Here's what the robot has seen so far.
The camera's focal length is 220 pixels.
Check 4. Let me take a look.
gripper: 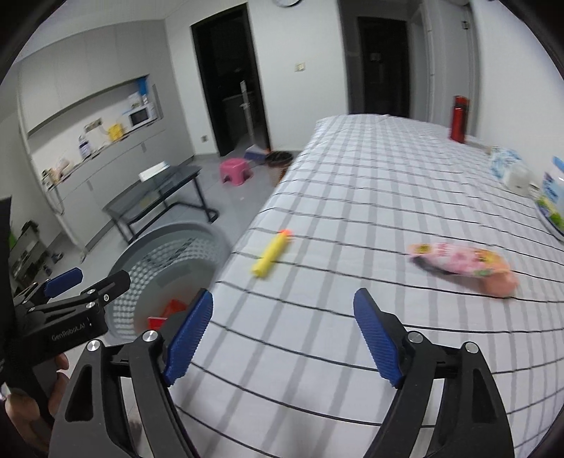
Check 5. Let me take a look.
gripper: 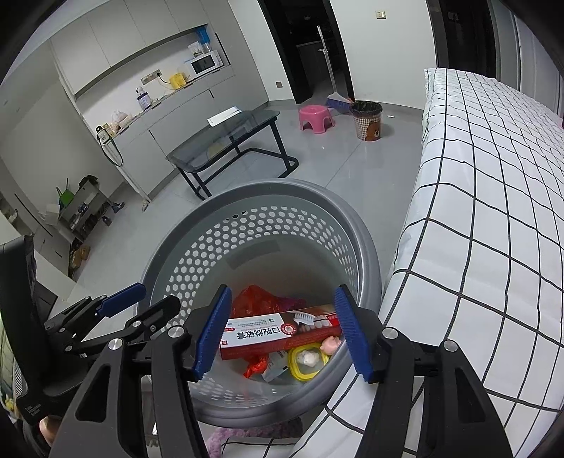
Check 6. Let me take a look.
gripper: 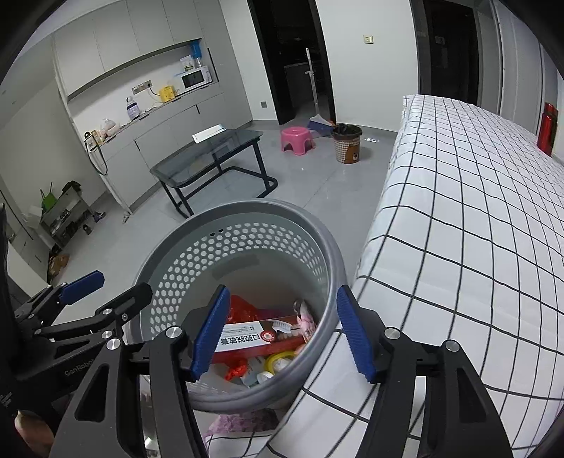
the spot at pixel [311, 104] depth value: 2.77 m
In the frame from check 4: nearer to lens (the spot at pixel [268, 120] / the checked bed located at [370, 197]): the checked bed located at [370, 197]
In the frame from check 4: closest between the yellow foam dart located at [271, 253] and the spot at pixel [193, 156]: the yellow foam dart located at [271, 253]
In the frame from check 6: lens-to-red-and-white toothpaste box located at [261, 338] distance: 0.32 m
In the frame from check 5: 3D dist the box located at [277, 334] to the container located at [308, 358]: 0.10 m
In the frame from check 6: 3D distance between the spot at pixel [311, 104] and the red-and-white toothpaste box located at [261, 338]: 3.32 m
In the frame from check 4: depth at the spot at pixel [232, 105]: 2.61 m
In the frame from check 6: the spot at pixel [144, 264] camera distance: 0.25 m
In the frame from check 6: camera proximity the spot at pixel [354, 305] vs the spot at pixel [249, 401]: the spot at pixel [354, 305]
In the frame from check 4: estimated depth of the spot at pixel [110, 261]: 1.44 m
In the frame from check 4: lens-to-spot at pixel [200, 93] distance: 2.14 m
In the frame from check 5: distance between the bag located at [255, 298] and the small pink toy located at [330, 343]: 0.15 m
